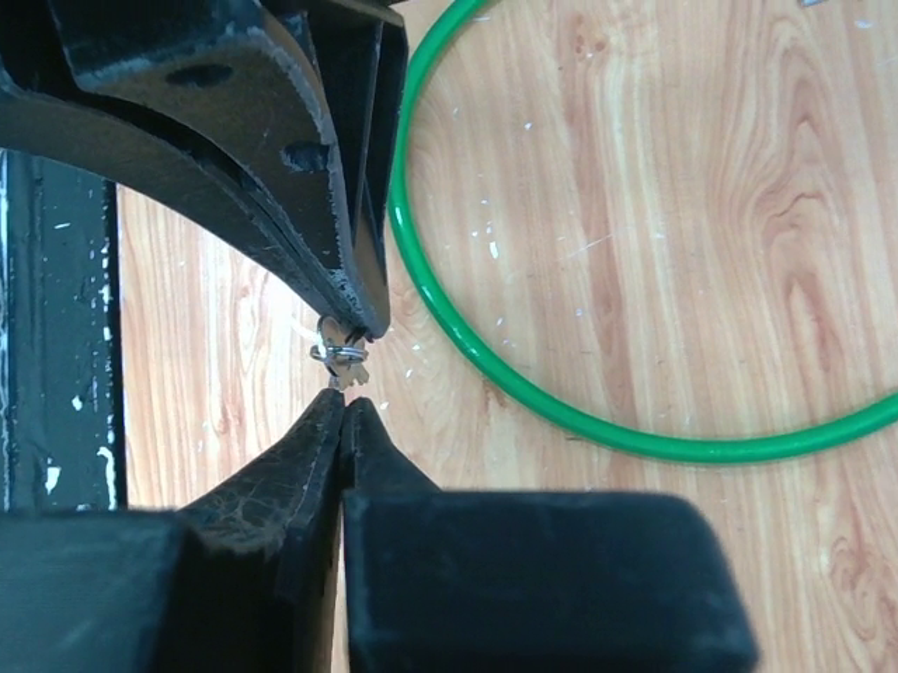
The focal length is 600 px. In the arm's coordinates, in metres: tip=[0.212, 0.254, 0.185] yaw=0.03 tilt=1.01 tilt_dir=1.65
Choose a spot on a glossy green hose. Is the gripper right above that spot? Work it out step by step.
Glossy green hose: at (789, 445)
Spot straight below the gripper: (387, 408)
Gap right in the picture ≈ 0.190 m
Gap up in the picture ≈ -0.019 m
Picture right, in the arm's axes = (cos(yaw), sin(yaw)) = (cos(0.03), sin(0.03)) = (1.000, 0.030)
Picture up, in the arm's axes = (-sin(yaw), cos(yaw)) = (-0.030, 1.000)
Move = gap right × picture right + gap up × picture up = 0.190 × (1.000, 0.030) + (-0.019) × (-0.030, 1.000) = (0.191, -0.013) m
Target = tip + move = (0.212, 0.254) + (0.191, -0.013) = (0.403, 0.241) m
Distance to move = √(0.191² + (-0.013)²) = 0.191 m
Lined up (within 0.02 m)? 0.191 ≥ 0.02, so no
